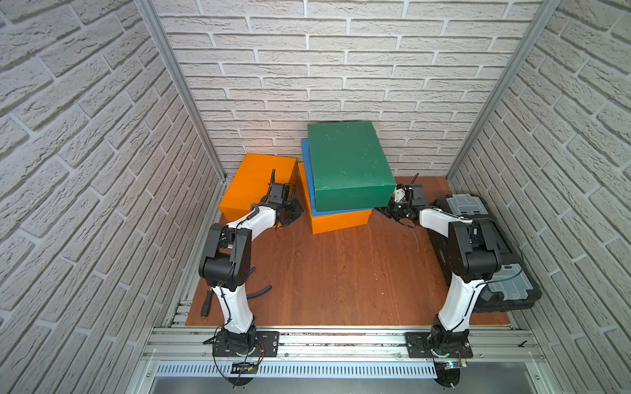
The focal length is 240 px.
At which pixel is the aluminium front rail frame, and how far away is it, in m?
(330, 353), 0.749 m
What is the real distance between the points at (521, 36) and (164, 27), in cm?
116.0
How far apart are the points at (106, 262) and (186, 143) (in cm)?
52.2
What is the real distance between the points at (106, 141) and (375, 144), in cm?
76.7
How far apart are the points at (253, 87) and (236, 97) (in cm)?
8.4
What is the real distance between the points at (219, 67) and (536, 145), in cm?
110.2
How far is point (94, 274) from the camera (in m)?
0.569
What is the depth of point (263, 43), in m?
0.802
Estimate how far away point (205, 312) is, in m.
0.805
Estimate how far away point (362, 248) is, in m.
0.980
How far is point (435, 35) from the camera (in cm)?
78.2
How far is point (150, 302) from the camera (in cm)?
76.2
